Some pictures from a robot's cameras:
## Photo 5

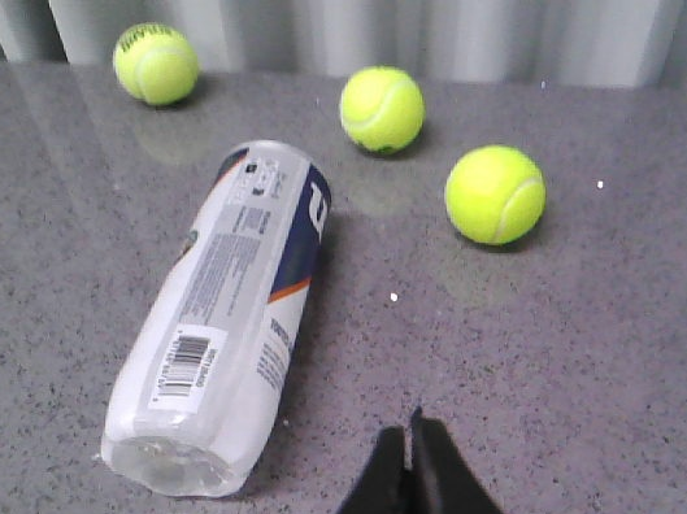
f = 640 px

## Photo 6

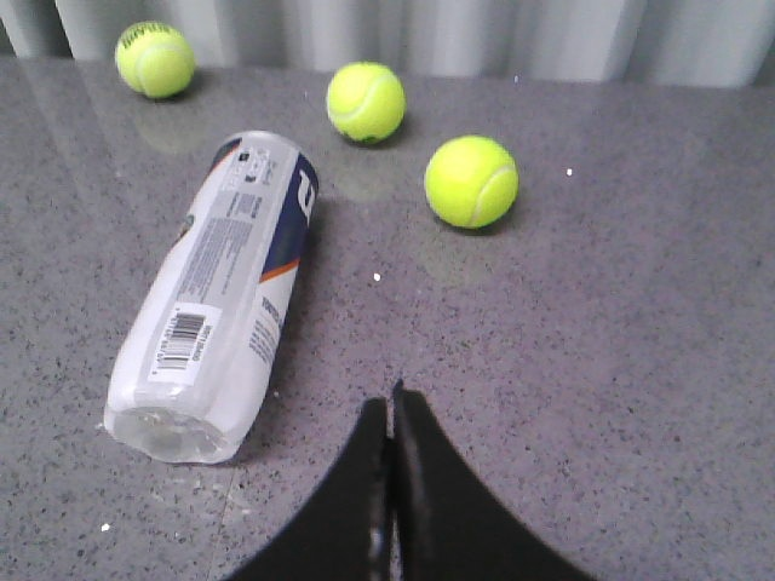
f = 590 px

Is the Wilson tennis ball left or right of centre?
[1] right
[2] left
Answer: [2] left
